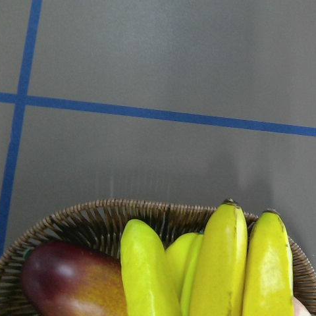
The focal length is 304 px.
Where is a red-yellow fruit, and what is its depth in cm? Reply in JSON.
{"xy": [59, 277], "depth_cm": 24.4}
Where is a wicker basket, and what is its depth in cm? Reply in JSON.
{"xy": [89, 217], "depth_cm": 28.3}
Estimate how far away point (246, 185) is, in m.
0.337
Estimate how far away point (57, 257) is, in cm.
25.1
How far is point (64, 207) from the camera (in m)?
0.310
